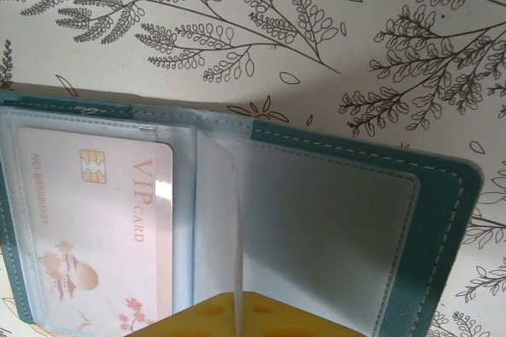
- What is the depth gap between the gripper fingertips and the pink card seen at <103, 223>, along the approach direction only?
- It's 1.2 inches.
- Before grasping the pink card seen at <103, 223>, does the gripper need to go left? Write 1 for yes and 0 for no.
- 1
